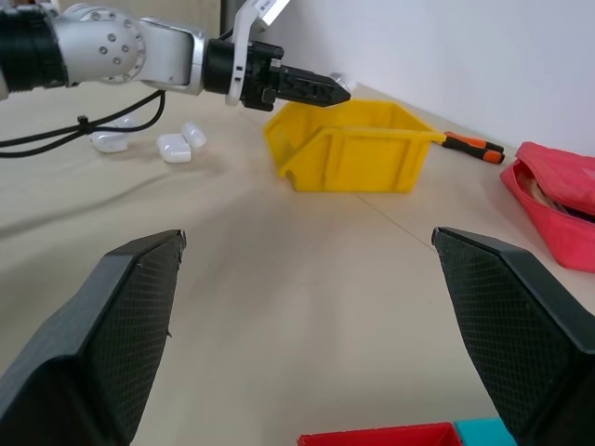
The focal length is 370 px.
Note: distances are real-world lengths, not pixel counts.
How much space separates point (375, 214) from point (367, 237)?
0.05 meters

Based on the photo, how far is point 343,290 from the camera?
289mm

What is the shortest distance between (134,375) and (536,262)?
0.08 m

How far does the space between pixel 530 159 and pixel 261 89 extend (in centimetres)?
35.5

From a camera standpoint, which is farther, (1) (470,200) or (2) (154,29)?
(1) (470,200)

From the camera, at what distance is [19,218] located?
306mm

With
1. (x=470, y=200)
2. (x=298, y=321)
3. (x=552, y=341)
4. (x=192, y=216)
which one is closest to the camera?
(x=552, y=341)

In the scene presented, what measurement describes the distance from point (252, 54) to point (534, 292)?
0.32 m

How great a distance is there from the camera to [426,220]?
0.40 metres

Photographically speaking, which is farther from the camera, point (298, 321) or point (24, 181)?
point (24, 181)

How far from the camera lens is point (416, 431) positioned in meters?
0.18

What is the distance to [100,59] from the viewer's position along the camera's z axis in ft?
0.90

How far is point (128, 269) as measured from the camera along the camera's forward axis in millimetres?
70

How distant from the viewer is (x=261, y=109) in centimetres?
36.1

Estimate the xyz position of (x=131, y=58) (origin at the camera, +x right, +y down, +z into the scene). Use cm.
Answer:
(-12.6, -12.7, 28.4)

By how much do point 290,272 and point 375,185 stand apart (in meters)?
0.19

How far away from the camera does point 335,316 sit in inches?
10.40

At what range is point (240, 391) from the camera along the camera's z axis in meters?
0.20

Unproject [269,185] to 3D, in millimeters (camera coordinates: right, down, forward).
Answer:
(-27, -41, 417)

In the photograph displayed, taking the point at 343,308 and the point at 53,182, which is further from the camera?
the point at 53,182

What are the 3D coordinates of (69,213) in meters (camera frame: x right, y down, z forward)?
(-0.199, -0.007, 0.322)

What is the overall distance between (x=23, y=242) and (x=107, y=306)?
0.944 feet

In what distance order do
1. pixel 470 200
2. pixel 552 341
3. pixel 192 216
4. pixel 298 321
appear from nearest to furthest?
pixel 552 341 → pixel 298 321 → pixel 192 216 → pixel 470 200
